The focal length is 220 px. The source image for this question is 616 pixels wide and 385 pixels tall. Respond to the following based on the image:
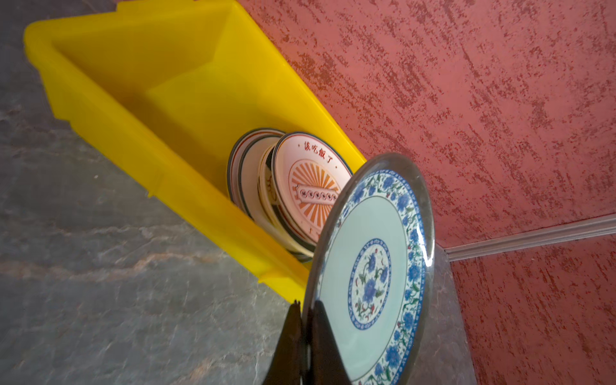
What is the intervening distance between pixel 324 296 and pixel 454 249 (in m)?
0.863

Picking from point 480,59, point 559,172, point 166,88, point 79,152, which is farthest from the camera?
point 559,172

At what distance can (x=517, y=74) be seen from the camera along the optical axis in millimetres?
317

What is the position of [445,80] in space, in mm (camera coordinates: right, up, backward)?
(219, 162, -338)

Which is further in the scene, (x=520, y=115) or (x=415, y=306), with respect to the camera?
(x=520, y=115)

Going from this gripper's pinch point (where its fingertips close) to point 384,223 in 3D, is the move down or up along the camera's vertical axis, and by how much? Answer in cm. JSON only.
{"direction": "up", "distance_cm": 3.1}

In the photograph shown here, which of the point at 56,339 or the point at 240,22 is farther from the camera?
the point at 240,22

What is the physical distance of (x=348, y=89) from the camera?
1.227 feet

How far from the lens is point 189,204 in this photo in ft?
0.687

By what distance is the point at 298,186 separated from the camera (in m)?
0.293

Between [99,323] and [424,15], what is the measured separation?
1.527 feet

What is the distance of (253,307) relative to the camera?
266mm

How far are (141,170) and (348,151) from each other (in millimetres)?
286

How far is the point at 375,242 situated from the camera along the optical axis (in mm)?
138

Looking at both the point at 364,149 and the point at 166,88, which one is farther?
the point at 364,149

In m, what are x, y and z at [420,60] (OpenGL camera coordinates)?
(0.170, 0.181, -0.322)

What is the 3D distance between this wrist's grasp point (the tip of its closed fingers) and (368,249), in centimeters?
5.8

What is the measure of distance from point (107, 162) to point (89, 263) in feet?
0.310

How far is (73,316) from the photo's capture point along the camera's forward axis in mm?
173

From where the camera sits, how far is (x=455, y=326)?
0.595 meters

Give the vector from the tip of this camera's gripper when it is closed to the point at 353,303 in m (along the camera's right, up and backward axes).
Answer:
(0.028, -0.009, -0.030)

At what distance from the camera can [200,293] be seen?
235 millimetres

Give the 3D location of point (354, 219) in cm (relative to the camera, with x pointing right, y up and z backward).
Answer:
(2.7, -1.5, -12.0)

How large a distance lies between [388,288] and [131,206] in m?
0.253

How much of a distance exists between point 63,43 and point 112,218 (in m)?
0.136

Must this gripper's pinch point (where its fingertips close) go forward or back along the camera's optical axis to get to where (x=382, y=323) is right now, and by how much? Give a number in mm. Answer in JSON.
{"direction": "forward", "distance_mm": 57}

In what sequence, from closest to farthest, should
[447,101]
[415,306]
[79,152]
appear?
[415,306] < [79,152] < [447,101]
